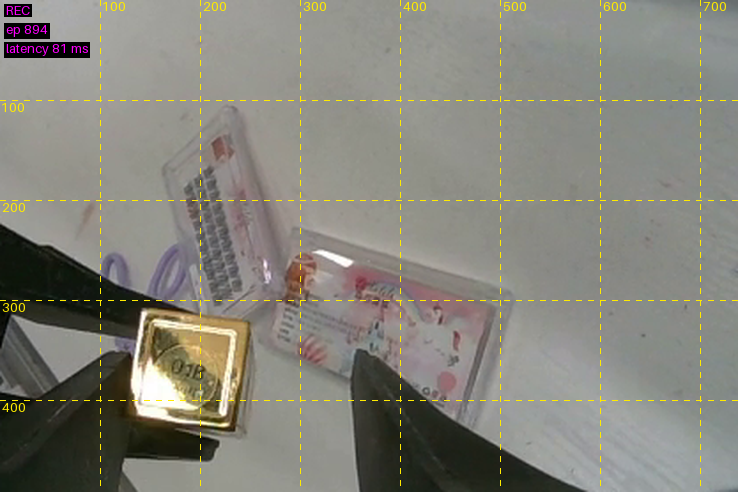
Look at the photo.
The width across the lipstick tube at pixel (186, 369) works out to 0.02 m.
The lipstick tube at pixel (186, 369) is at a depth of 0.14 m.
